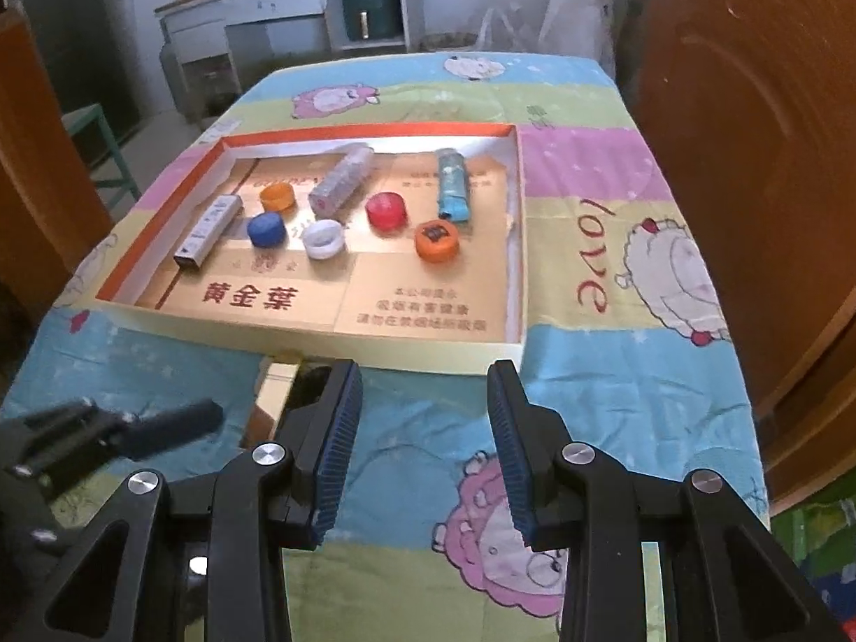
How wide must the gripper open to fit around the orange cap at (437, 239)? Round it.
Probably around 3 centimetres.

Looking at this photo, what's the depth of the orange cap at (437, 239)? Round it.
28 centimetres or so.

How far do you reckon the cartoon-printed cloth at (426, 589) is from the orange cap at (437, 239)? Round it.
21 centimetres

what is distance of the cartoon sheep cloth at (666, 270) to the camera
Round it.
The camera is 27 centimetres from the cartoon sheep cloth at (666, 270).

